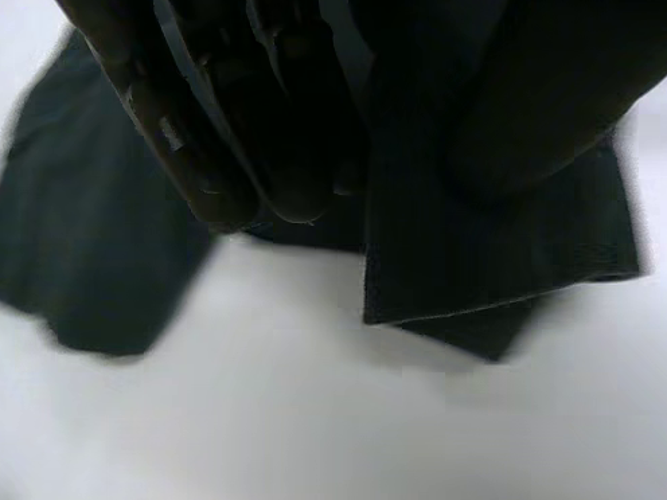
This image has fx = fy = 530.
(1) Tell me the distance from the viewpoint to the point at (6, 350).
a) 1.280 meters b) 0.656 meters c) 0.337 meters d) 2.496 meters
Solution: c
(2) Tell me the distance from the viewpoint to the point at (309, 249).
a) 0.292 meters b) 0.138 meters
Solution: a
(3) Tell me the distance from the viewpoint to the point at (260, 249).
a) 0.303 meters b) 0.205 meters c) 0.139 meters d) 0.094 meters
Solution: a
